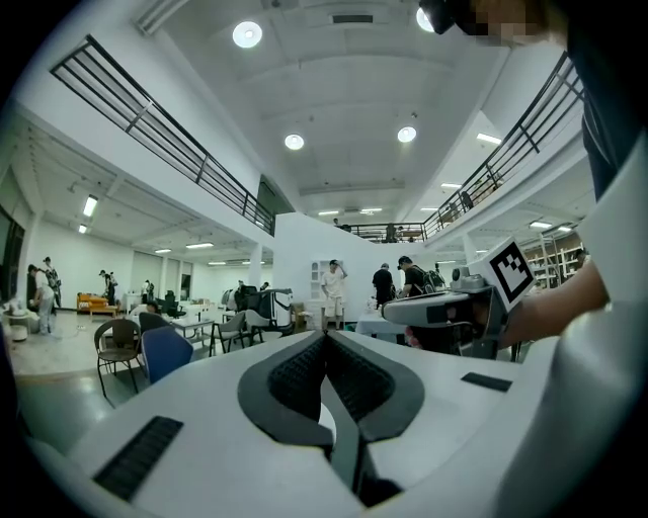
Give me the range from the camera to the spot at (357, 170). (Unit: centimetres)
615.4 centimetres

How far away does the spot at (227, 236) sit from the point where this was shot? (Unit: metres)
4.249 metres

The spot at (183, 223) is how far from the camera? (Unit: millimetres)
2973 millimetres

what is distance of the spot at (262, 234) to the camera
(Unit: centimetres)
450.4 centimetres

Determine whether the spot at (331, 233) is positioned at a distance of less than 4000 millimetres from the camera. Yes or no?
no

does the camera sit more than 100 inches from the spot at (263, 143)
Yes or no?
yes

